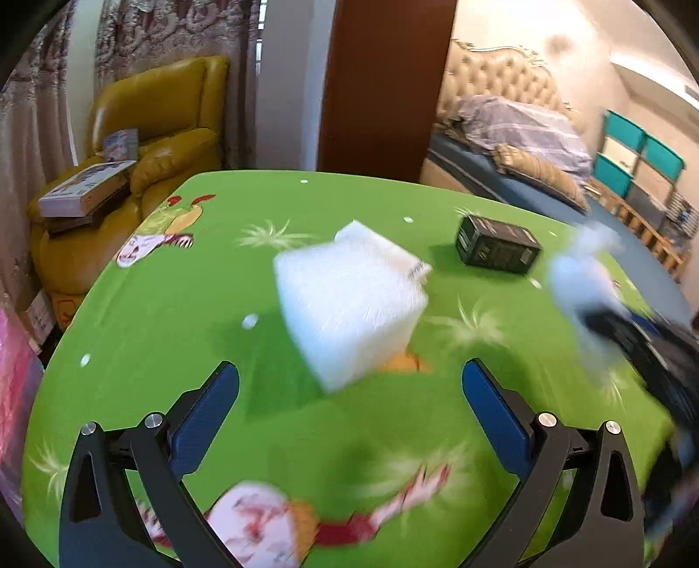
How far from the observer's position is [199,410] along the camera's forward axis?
0.237 feet

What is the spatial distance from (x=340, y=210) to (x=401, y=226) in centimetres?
6.9

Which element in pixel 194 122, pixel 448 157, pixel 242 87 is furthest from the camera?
pixel 448 157

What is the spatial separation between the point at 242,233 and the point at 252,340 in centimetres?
12.3

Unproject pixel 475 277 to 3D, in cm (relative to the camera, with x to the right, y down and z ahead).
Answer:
(11.4, -1.0, 23.3)

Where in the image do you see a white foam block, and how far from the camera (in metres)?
(349,301), 0.126 metres

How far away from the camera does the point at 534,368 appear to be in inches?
6.52

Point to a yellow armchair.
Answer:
[144, 130]

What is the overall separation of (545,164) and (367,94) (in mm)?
1052

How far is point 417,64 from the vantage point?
440mm

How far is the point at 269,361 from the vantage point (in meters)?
0.15

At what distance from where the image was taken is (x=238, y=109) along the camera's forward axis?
45.54 inches

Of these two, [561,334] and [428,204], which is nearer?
[561,334]

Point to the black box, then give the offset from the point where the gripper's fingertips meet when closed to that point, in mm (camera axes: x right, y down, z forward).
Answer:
(498, 251), offset (139, -70, 97)

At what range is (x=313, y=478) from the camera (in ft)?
0.35

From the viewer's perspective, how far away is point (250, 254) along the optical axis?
0.719 feet

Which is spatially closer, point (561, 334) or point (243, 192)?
point (561, 334)

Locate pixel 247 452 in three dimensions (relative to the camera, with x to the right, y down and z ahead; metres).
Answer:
(-0.054, 0.084, 0.112)

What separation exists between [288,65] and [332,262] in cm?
136.6

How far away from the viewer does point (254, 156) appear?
1280 millimetres
